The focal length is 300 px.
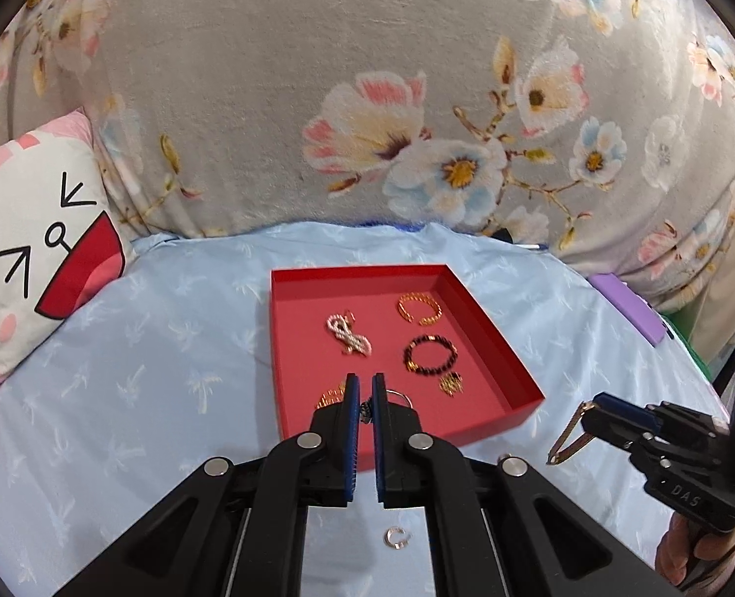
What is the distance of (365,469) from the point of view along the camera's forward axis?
222 mm

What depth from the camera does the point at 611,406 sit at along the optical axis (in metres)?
0.146

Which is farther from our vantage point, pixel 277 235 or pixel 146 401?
pixel 277 235

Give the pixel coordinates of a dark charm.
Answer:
(367, 411)

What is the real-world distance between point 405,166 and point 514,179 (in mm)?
217

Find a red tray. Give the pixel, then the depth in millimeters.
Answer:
(493,348), 330 millimeters

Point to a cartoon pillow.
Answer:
(35, 249)

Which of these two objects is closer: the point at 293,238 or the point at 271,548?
the point at 271,548

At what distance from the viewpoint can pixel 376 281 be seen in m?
0.408

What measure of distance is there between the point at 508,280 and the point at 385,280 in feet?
0.727

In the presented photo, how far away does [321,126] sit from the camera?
390mm

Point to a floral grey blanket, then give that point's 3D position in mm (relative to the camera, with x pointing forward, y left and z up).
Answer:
(365,107), at (375, 2, 276)

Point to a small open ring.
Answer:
(396, 537)

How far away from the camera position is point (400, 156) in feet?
1.466

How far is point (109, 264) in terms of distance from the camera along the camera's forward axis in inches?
13.17

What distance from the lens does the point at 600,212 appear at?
1.728 ft

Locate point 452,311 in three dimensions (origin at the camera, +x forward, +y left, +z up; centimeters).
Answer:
(41.1, -11.9, -1.8)

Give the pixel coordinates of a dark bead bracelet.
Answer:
(430, 356)

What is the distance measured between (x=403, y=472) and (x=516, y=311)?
0.428 meters

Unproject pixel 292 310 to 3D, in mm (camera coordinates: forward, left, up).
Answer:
(375, 95, -15)

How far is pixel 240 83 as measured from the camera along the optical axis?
12.36 inches

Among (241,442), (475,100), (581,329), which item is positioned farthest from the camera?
(581,329)

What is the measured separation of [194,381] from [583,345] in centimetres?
53.7
